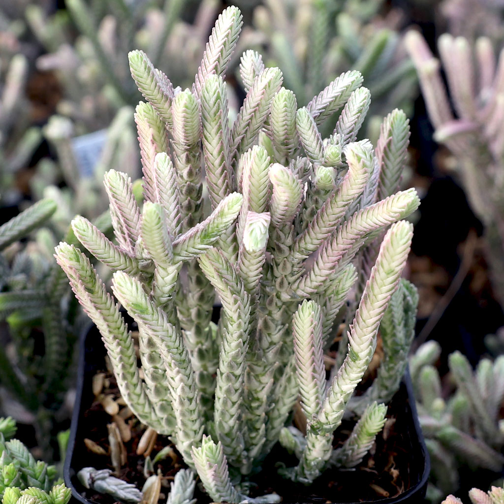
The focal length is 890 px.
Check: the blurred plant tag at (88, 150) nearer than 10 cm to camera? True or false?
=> false
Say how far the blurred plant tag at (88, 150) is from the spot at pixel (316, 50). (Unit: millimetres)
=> about 83 mm
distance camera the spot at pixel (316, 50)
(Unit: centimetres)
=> about 30 cm
